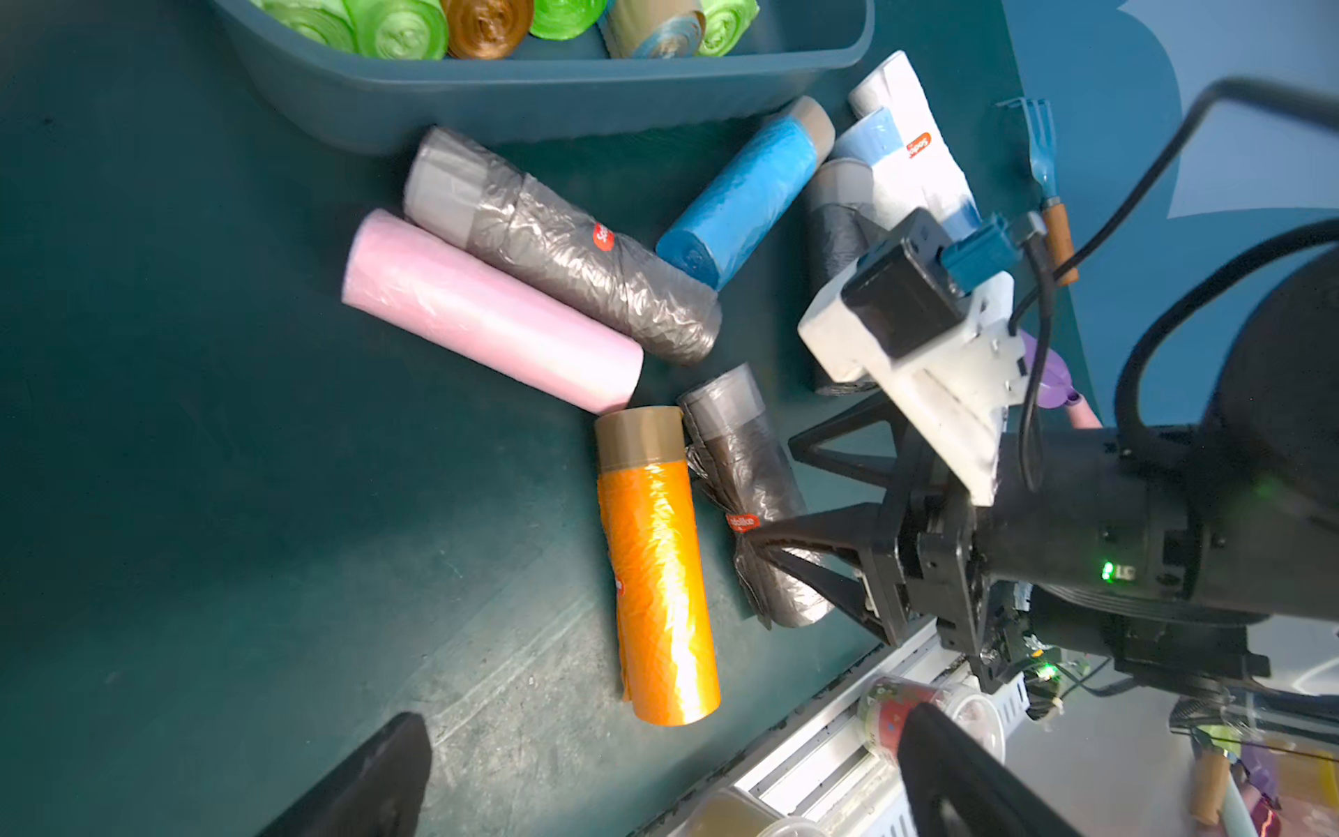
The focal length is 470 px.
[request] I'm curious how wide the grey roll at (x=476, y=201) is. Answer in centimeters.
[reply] 4.1 cm
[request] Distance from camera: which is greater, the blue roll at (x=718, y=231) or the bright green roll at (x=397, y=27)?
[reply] the blue roll
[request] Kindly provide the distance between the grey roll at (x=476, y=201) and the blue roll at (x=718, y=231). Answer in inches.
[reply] 5.0 in
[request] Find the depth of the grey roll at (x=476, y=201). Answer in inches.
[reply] 7.8 in
